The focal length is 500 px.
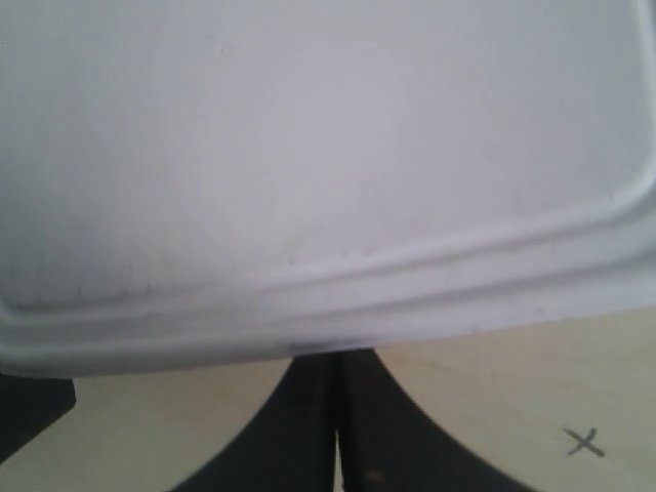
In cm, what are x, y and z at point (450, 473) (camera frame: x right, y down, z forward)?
(1.5, 3.1, 6.3)

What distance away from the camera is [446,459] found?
6.7cm

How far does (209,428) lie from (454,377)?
0.09 m

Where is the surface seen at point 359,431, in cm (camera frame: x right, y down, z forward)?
(0.5, 3.0, 7.5)

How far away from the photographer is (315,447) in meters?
0.07

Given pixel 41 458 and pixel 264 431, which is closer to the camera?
pixel 264 431

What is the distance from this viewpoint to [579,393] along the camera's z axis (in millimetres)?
137

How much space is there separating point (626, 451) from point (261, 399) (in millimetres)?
109

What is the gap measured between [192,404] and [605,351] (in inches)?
5.38

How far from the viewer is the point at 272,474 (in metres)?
0.06

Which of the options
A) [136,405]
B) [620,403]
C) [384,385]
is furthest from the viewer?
[136,405]

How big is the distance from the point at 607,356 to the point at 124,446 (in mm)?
171

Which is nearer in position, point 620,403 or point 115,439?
point 620,403

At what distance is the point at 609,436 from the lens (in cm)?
13.3

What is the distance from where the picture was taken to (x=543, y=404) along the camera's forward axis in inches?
5.52

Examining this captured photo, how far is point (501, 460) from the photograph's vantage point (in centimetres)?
14.3

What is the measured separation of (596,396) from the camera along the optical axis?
13.6 centimetres

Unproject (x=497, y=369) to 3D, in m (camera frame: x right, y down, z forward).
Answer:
(0.049, 0.041, 0.145)

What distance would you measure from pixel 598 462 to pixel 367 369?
8.2cm

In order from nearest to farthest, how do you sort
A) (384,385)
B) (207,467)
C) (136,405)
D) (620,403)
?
(207,467)
(384,385)
(620,403)
(136,405)

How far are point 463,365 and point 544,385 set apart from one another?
0.02 meters

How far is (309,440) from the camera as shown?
0.239ft
